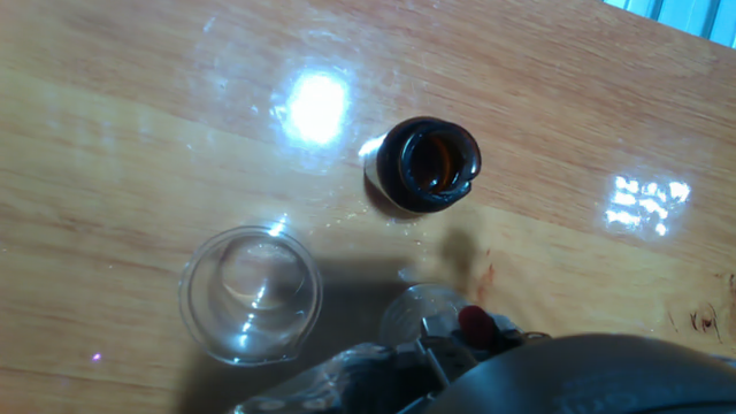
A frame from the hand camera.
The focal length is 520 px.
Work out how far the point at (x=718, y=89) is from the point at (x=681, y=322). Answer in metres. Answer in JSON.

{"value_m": 0.180}

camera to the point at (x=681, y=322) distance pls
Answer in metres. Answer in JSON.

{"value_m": 0.400}

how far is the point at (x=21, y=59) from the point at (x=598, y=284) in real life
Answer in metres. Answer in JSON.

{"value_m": 0.422}

